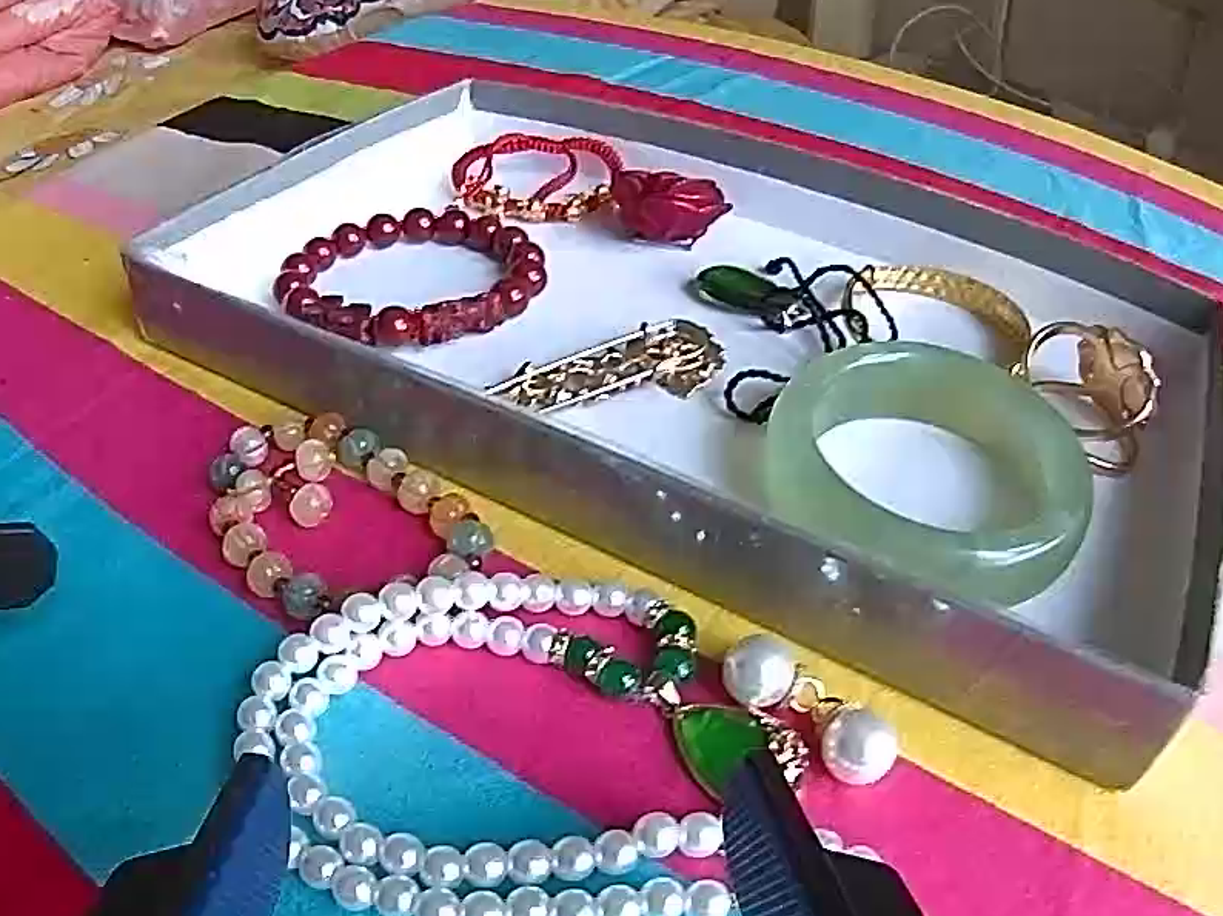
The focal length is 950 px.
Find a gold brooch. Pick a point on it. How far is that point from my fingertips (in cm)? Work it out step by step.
Where the fingertips would meet: at (517, 805), depth: about 12.9 cm
Gold brooch: at (612, 367), depth: about 24.0 cm
Forward = object depth - fingertip depth = 24.0 - 12.9 = 11.1 cm
Right of the fingertips: about 2.5 cm
Down from the fingertips: about -8.2 cm
Straight-line distance = sqrt(forward^2 + right^2 + down^2) = sqrt(11.1^2 + 2.5^2 + (-8.2)^2) = 14.0 cm
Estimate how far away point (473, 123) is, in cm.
35.0
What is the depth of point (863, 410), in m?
0.223
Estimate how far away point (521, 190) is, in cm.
33.0
